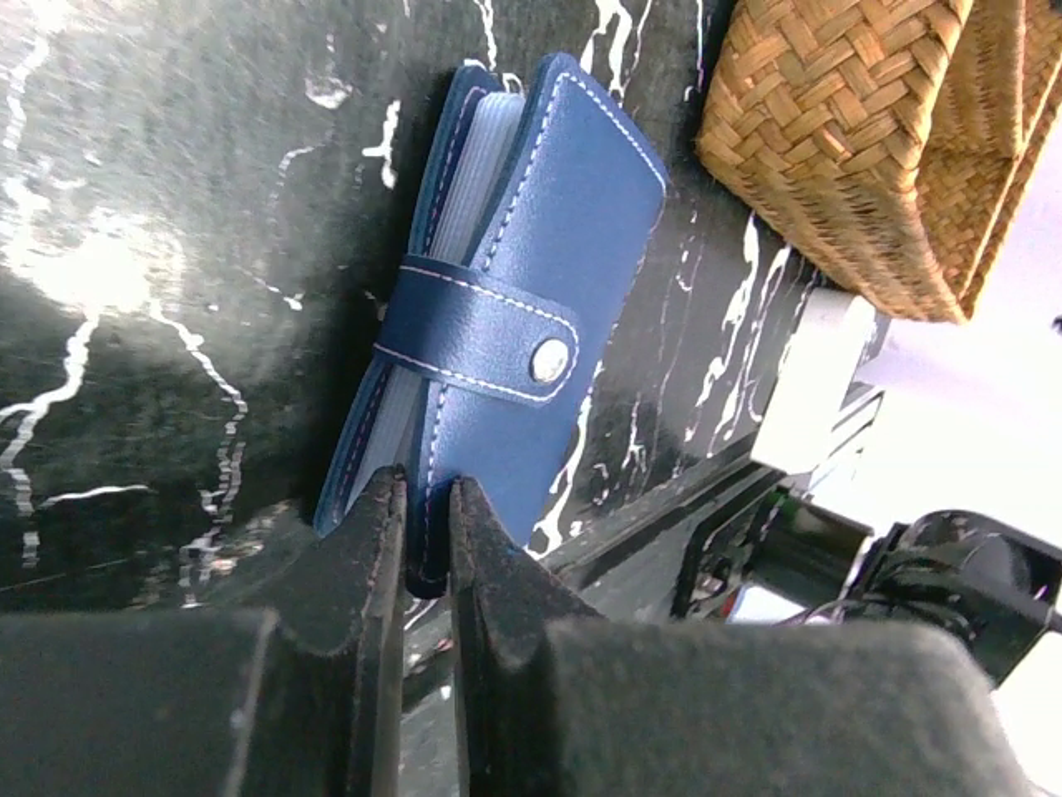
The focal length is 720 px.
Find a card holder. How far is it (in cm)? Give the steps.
Location: (541, 195)
Opposite edges: (409, 586), (581, 70)
Apparent size = √((581 − 409)² + (586 − 70)²) = 544 px
Physical size ≈ 10.1 cm
Distance from the camera = focal length × physical size / apparent size = 720 × 10.1 / 544 = 13.4 cm
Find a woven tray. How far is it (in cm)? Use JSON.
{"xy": [883, 100], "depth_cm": 19.1}
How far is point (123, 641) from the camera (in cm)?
3.3
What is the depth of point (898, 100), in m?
0.188
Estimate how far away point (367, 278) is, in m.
0.148
